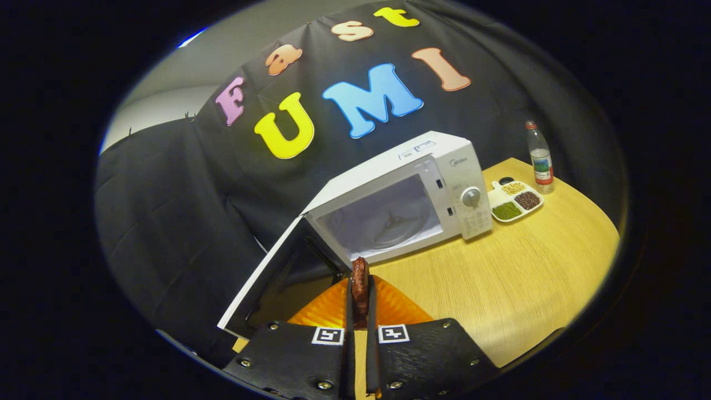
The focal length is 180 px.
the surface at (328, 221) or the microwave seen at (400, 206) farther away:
the microwave seen at (400, 206)
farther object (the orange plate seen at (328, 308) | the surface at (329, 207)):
the surface at (329, 207)
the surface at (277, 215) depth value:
93 cm
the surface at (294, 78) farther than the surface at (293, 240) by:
28 cm
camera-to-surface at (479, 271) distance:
28 cm
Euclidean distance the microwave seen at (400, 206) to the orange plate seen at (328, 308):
52 cm
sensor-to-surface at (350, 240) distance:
52 cm
